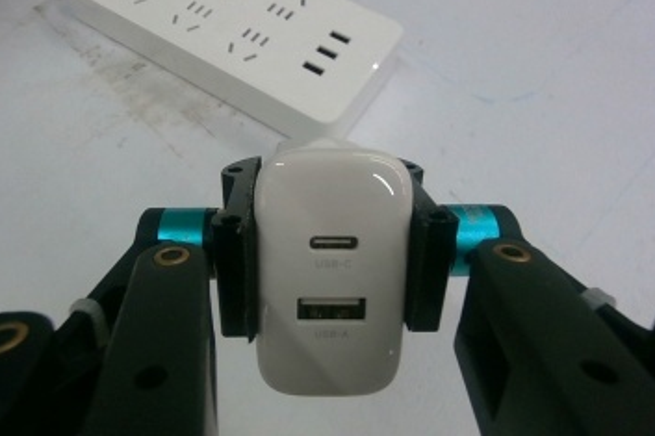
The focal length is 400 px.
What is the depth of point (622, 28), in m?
0.264
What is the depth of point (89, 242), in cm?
21.3
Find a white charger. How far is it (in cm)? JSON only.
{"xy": [333, 186], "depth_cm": 9.1}
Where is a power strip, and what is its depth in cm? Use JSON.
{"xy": [286, 51], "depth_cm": 22.5}
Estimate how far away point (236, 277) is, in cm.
8.9
